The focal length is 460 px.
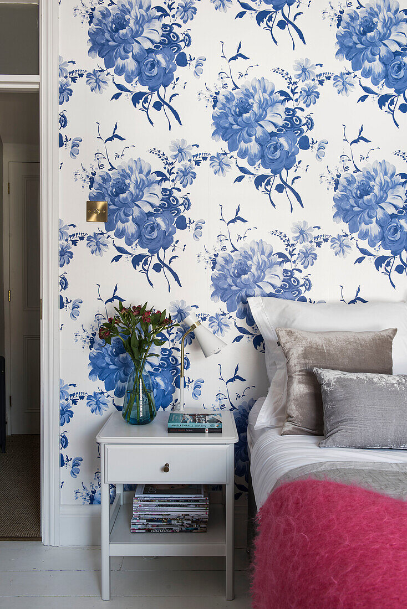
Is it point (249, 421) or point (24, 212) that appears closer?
point (249, 421)

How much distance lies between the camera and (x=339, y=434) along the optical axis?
1455 millimetres

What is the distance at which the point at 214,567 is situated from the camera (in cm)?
194

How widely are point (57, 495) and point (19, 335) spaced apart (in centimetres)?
193

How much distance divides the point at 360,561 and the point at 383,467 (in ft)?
1.67

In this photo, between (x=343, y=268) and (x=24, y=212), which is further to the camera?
(x=24, y=212)

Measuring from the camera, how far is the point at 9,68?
210 cm

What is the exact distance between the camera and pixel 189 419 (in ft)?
6.06

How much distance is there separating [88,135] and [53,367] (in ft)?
3.53

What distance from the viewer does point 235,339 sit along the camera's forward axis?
2.12 metres

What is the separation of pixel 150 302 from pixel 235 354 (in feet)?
1.52

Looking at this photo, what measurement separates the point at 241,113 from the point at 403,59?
31.2 inches

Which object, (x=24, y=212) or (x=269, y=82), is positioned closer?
(x=269, y=82)

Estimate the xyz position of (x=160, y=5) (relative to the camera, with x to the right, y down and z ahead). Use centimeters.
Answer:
(-19, -135, 206)

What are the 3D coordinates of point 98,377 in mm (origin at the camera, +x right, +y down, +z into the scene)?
(-489, 342, 2123)

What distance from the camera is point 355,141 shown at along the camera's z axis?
6.93 ft

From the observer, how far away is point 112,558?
6.65ft

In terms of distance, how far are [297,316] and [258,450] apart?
59 centimetres

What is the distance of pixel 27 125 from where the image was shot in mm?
3541

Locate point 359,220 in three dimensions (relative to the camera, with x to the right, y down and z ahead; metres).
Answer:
(0.72, -0.39, 2.12)

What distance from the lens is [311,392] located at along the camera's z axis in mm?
1616
